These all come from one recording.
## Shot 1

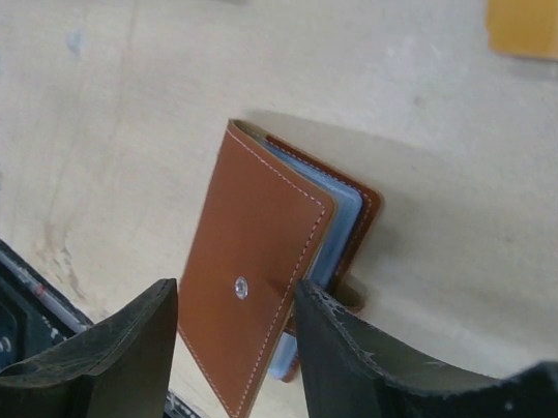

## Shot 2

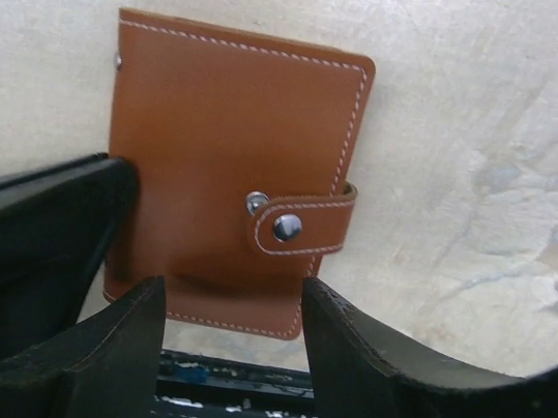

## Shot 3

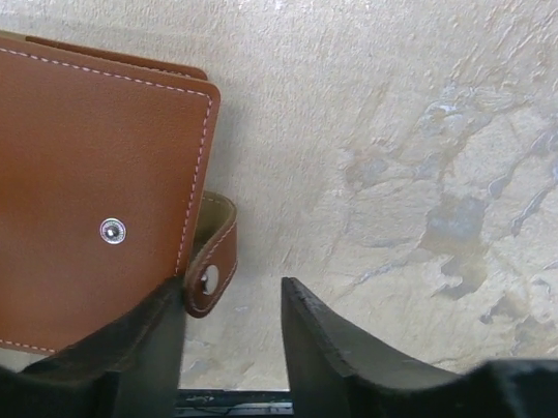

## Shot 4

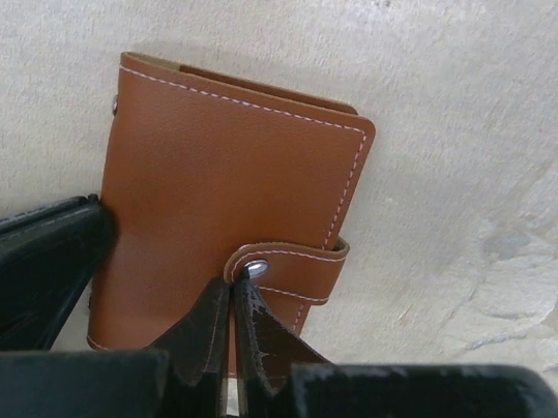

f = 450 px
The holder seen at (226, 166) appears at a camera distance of 5.6in.
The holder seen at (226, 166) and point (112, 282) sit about 2.4in from each other.
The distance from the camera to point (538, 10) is 5.4in.
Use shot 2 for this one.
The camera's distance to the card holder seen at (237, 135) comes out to 5.6in.
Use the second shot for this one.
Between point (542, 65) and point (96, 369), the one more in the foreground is point (96, 369).
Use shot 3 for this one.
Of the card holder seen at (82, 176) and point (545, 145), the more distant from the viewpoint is point (545, 145).
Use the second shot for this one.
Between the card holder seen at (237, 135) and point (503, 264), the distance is 4.7in.
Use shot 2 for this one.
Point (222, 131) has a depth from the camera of 5.6in.
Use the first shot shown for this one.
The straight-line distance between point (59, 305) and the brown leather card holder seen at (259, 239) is 9.3in.
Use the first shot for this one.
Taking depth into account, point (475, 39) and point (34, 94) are 10.8in apart.
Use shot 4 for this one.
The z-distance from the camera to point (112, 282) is 6.1in.
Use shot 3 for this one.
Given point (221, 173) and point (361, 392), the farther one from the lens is point (221, 173).
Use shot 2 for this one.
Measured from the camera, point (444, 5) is 5.7in away.
